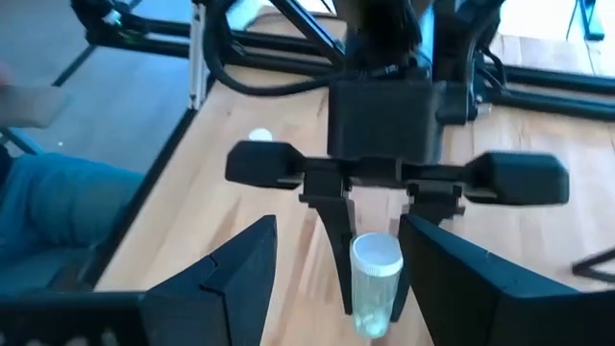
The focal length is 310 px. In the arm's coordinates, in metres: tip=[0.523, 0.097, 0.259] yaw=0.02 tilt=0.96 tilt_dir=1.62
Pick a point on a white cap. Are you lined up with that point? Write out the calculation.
White cap: at (377, 259)
Spot straight below the gripper: (336, 332)
Offset right in the image ≈ 0.018 m
Offset up in the image ≈ 0.006 m
Image right, in the arm's axes = (cos(yaw), sin(yaw)) = (cos(0.02), sin(0.02)) = (1.000, 0.020)
Image up, in the arm's axes = (-sin(yaw), cos(yaw)) = (-0.020, 1.000)
Move = offset right × image right + offset up × image up = 0.018 × (1.000, 0.020) + 0.006 × (-0.020, 1.000) = (0.018, 0.006) m
Target = tip + move = (0.523, 0.097) + (0.018, 0.006) = (0.541, 0.103) m
Distance to move = √(0.018² + 0.006²) = 0.019 m
Lined up (within 0.02 m)? 0.019 < 0.02, so yes
